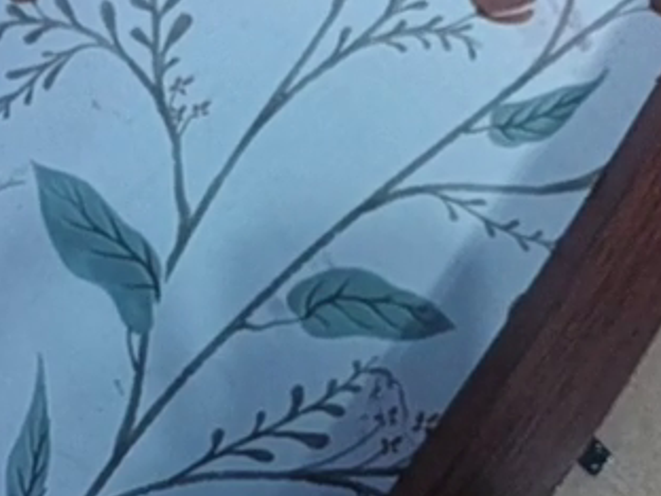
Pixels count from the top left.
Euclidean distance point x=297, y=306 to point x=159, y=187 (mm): 26
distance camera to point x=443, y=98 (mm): 107
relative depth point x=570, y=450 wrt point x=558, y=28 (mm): -22
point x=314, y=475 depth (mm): 100
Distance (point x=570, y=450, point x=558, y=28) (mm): 66
